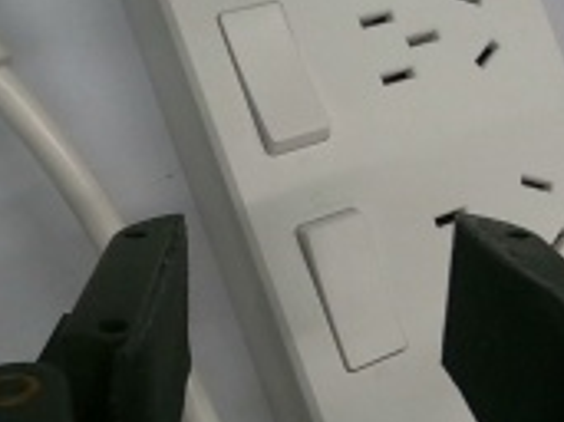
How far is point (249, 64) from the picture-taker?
14.0 centimetres

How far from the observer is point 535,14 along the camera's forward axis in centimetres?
16.3

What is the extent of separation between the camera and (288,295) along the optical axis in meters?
0.134

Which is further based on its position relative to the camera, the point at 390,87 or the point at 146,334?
the point at 390,87

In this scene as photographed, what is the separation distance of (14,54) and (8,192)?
0.030m

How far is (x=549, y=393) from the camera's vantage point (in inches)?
3.16

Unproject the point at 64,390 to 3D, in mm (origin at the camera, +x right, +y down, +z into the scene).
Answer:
(-22, 18, 70)

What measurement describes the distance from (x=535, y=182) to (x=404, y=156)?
0.105 feet

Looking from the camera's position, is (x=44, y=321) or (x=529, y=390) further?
(x=44, y=321)

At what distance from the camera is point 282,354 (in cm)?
13.6

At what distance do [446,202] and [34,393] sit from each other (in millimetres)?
100

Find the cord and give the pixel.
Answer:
[67, 176]

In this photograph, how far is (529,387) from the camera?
0.084 metres

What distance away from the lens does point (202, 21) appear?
14.0 cm

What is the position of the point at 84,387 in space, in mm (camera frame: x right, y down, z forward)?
(-21, 19, 74)

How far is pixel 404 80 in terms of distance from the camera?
15.1cm

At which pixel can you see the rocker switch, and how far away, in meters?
(351, 285), 0.137 meters

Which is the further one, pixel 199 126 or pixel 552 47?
pixel 552 47
